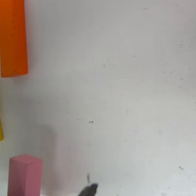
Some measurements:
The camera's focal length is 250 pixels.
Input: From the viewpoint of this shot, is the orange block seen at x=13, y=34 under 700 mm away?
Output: yes
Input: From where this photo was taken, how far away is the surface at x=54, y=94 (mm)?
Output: 273 mm
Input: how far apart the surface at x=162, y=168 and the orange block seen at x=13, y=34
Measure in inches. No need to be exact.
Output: 8 in
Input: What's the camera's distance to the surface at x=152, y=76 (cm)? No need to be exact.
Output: 20 cm
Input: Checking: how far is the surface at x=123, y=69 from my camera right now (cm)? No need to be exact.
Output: 22 cm
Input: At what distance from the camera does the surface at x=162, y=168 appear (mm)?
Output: 205 mm
